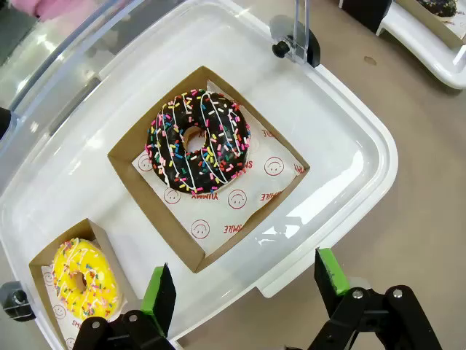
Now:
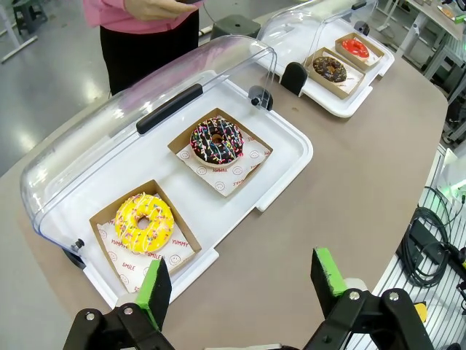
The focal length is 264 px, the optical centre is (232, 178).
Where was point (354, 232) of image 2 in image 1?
hidden
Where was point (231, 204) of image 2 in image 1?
[219, 269]
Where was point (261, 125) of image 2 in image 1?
[299, 95]
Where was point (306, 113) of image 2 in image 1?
[391, 70]
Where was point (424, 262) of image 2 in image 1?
out of view
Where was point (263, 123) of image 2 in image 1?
[302, 92]
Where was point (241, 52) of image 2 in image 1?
out of view
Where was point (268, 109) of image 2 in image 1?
[310, 62]
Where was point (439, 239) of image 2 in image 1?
out of view
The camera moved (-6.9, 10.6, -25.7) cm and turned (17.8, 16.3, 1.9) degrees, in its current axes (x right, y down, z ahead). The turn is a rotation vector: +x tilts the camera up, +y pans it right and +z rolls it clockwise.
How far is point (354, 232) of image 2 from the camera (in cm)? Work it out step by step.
Match in image 1: hidden, so can't triangulate
Depth ≈ 44.9 cm
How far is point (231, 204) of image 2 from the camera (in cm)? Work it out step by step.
Match in image 1: (219, 269)
Lens distortion: small
Corrected for the turn = (219, 269) rotated by (-17.8, -16.3, -1.9) degrees = (135, 388)
Shift in y = 388 - 204 = 184 px
Pixels from centre = 388 - 178 = 210 px
Depth = (focal length * move down - pixels from centre * move ahead) / shift = (264 * 10.6 - 210 * (-25.7)) / 184 = (2798.4 - (-5397)) / 184 = 8195.4 / 184 = 44.5 cm
